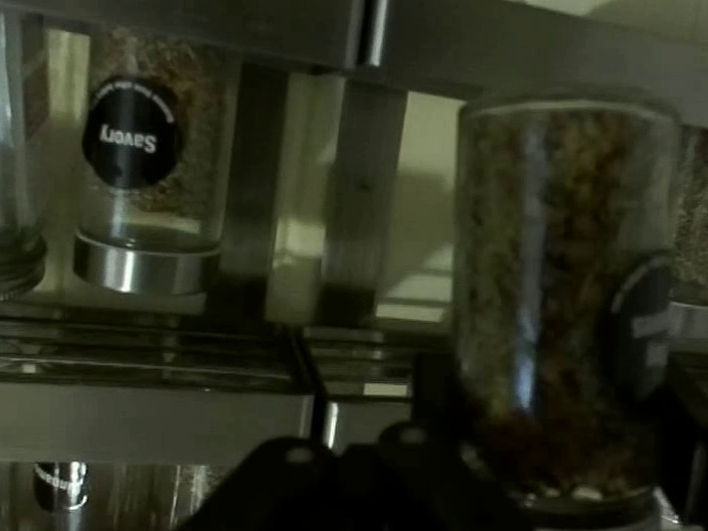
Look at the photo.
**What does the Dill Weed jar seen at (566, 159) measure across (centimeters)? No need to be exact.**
4 cm

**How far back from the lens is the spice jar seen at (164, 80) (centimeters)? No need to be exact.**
21 cm

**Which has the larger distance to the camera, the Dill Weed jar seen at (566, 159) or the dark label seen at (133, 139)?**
the dark label

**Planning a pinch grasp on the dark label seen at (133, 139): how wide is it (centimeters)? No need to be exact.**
3 cm

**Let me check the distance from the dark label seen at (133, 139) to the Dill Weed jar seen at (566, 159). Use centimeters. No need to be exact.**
13 cm

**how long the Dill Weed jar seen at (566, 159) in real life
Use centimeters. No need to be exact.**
8 cm

